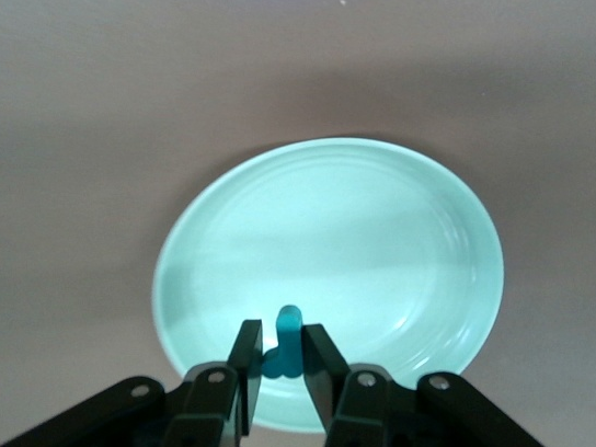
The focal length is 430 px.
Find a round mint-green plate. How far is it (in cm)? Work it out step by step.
Location: (354, 231)
Edge pixels: (162, 250), (502, 269)
Span in the image = sqrt((502 - 162)^2 + (269 - 250)^2) = 341 px
Real span: about 18.9 cm
Depth = focal length * real span / span in the image = 430 * 18.9 / 341 = 23.8 cm
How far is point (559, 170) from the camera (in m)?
0.249
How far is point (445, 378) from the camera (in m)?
0.113
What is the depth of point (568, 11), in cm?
21.6
